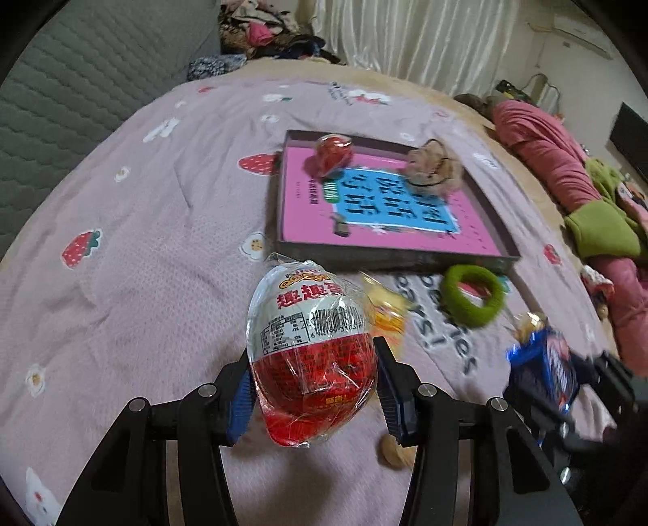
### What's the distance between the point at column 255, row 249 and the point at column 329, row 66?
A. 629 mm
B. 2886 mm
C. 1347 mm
C.

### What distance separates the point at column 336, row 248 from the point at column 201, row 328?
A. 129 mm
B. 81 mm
A.

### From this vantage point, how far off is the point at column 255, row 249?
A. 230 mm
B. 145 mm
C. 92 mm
A.

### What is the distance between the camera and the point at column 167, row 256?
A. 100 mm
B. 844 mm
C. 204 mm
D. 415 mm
C.

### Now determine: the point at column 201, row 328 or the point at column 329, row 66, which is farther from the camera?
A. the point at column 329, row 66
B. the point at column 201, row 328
A.

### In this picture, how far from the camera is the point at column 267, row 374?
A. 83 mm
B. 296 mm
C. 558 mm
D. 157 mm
A.

